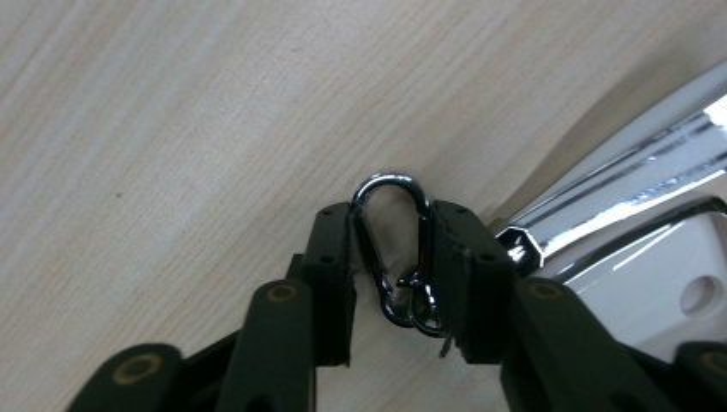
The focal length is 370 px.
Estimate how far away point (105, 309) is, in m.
0.116
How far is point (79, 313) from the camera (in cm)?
11.6
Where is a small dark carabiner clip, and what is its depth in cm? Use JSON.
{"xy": [410, 313], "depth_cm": 11.2}
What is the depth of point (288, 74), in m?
0.102
